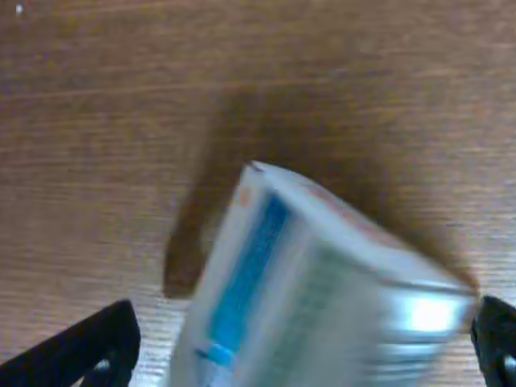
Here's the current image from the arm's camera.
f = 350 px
Q: fingertip offset to the box located at column 309, row 290 in gripper frame? Reply in plain English. 1 millimeter to the right, 20 millimeters up and 12 millimeters back, relative to the hand.
